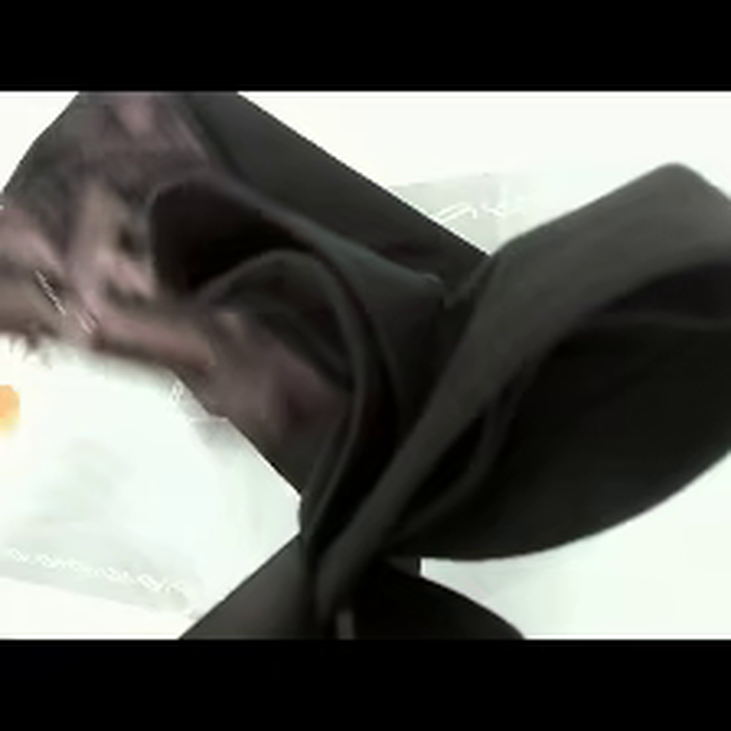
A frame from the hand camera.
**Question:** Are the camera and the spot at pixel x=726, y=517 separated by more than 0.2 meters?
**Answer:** Yep

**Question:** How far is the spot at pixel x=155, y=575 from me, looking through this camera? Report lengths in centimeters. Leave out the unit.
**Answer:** 51.7

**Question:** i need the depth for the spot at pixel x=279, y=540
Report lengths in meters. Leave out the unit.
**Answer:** 0.461

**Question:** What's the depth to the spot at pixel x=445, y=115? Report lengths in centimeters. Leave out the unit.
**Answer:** 40.9

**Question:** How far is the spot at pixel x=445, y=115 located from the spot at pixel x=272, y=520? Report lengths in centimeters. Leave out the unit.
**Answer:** 25.5

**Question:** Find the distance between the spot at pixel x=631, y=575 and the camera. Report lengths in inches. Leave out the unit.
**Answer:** 14.0

